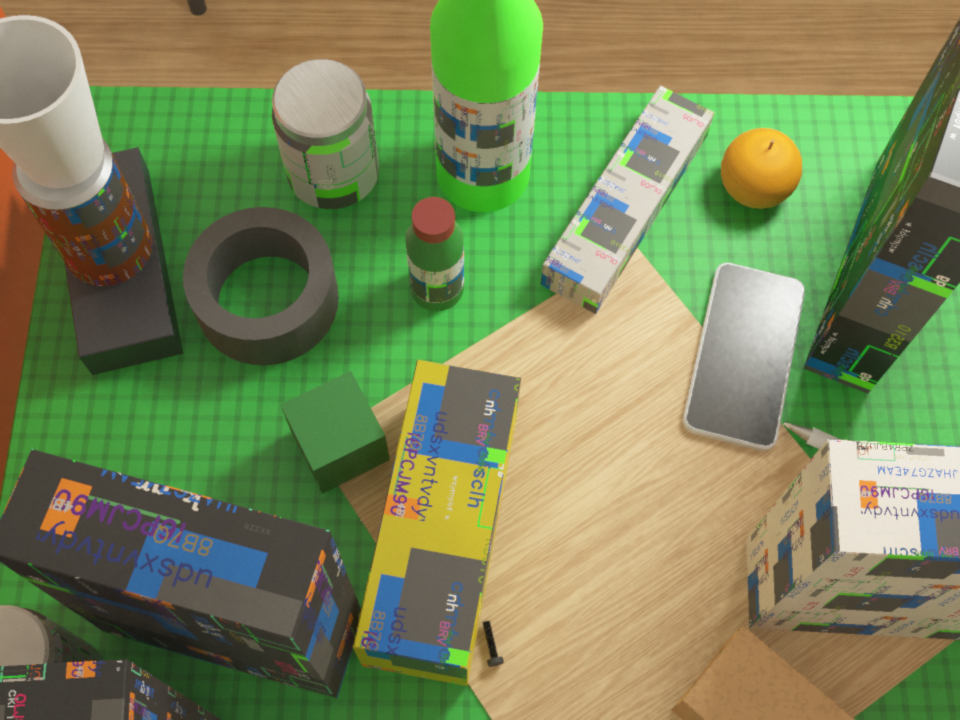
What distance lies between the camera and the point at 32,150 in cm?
74.9

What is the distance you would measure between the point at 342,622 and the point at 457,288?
279 millimetres

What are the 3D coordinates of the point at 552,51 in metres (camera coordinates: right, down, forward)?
(0.118, -0.501, 1.980)

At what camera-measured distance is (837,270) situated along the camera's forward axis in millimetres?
963

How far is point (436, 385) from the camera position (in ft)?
2.750

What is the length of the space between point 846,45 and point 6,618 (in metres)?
1.678

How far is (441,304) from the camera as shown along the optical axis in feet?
3.069

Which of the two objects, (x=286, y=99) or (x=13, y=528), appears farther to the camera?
(x=286, y=99)

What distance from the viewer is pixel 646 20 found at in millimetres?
2006

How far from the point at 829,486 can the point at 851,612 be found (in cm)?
15.7

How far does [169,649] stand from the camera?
2.734ft

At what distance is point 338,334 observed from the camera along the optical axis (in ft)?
3.076

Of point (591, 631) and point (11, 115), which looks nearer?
point (11, 115)

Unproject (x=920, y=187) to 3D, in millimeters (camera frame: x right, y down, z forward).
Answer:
(250, -98, 692)

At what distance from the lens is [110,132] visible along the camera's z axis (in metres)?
1.007

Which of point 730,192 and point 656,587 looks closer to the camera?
point 656,587

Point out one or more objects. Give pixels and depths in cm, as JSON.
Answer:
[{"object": "cube", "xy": [336, 431], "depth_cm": 84.7}, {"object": "bolt", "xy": [491, 646], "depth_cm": 83.7}]

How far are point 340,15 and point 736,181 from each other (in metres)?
1.217
